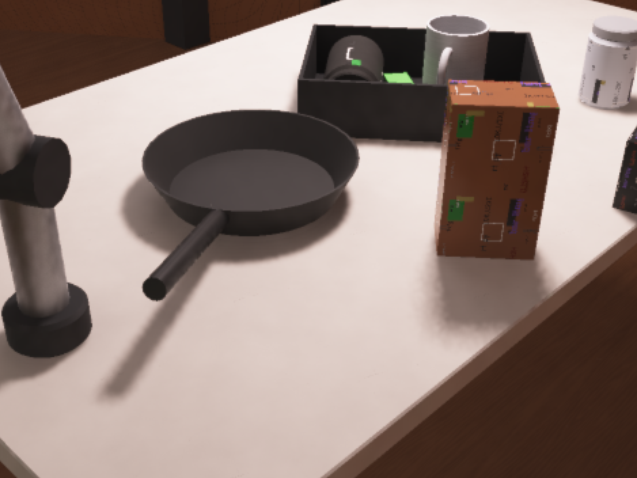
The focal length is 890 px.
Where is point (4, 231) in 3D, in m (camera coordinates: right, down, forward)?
(-0.253, -0.006, 0.713)

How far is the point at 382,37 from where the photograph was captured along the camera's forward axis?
4.085 feet

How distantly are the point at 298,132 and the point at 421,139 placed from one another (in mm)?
158

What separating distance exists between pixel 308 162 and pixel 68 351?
403mm

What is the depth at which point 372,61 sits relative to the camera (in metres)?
1.15

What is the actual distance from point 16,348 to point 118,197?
27.3 cm

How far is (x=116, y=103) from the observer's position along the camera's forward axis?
1.20 meters

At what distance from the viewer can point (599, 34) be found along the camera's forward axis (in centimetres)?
115.1

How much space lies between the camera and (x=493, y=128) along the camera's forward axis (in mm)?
819

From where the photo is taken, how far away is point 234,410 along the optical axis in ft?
2.33

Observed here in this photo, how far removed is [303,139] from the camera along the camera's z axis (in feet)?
3.50

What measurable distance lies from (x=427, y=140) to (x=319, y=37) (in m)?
0.25

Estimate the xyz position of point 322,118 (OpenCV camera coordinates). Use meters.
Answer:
(0.005, -0.150, 1.108)

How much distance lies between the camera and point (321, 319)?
0.81 m

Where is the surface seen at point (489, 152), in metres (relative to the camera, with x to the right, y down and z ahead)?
(0.159, -0.080, 0.833)

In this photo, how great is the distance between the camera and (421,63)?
1.26m
